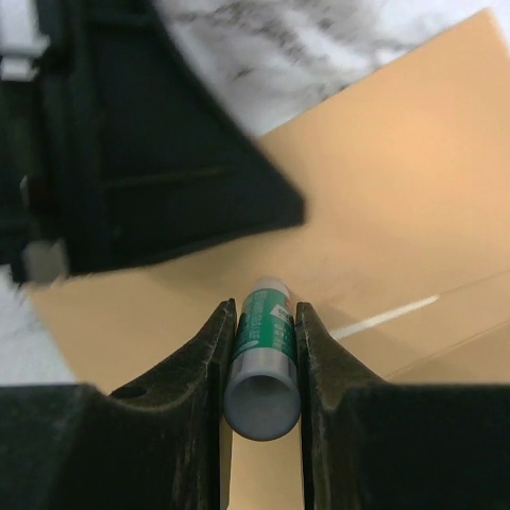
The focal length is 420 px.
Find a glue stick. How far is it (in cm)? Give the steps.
Location: (261, 404)
Edges: (233, 359), (295, 359)
Apparent span = 295 - 233 = 62 px
True span ~ 1.6 cm
Depth = focal length * true span / apparent span = 420 * 1.6 / 62 = 10.8 cm
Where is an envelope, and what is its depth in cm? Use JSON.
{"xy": [448, 255], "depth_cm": 16.3}
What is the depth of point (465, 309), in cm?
16.4
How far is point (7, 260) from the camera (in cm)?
8.3
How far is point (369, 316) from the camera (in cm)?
16.8
